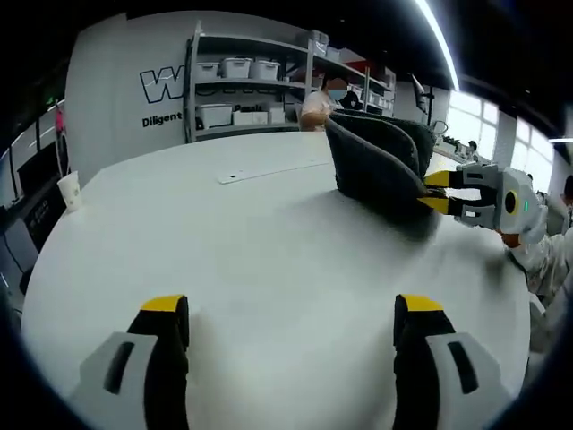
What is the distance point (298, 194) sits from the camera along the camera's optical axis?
1.036 feet

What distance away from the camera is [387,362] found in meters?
0.089

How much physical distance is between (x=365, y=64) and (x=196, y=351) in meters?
5.416

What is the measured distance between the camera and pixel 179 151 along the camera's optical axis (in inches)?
24.66

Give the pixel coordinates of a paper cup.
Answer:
(69, 190)

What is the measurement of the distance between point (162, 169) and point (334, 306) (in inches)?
21.03

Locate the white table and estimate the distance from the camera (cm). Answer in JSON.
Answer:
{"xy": [269, 242], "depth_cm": 20.7}

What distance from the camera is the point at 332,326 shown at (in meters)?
0.122

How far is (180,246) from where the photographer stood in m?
0.187

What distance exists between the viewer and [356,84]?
3.251 m

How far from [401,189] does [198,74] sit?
220.5 cm

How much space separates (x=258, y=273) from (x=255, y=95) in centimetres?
291.1

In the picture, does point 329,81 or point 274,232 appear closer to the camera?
point 274,232

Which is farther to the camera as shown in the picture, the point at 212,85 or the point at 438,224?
the point at 212,85

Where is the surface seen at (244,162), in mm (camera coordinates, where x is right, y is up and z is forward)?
(-117, 138, 471)

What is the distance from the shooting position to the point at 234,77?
5.130ft

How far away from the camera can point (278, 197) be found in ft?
1.000

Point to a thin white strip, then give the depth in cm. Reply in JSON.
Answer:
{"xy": [269, 172], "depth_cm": 40.6}

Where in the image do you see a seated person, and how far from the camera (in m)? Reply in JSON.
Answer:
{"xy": [320, 106], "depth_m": 1.331}

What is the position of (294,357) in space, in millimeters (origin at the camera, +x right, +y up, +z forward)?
(3, -95, 100)

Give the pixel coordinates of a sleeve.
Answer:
[546, 256]

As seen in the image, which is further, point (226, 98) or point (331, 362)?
point (226, 98)

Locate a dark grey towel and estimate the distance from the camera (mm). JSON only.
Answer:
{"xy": [376, 166], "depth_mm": 234}
